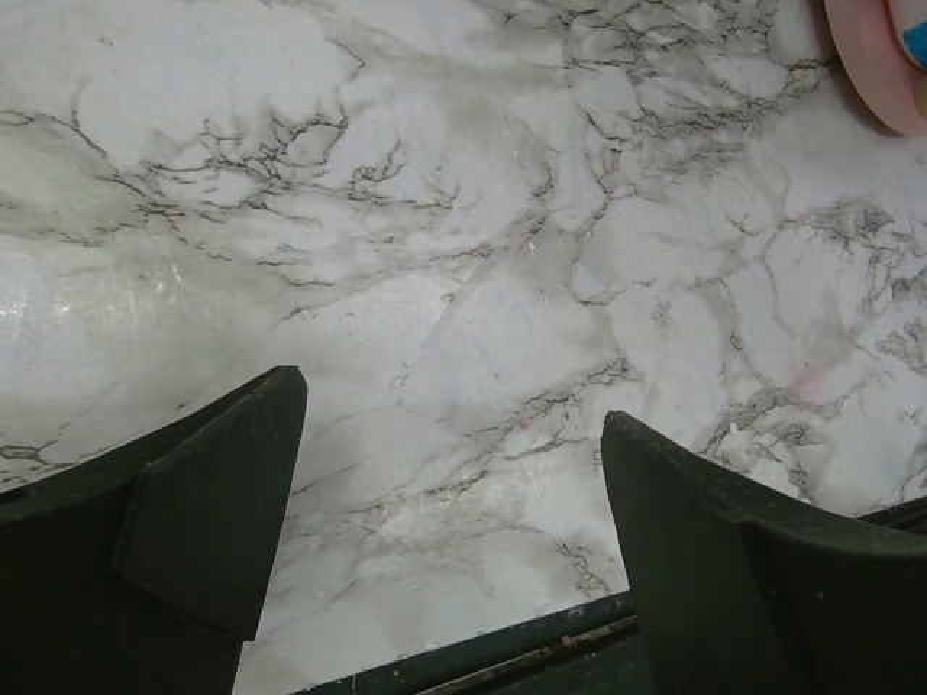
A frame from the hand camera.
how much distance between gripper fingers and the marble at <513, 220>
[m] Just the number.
0.148
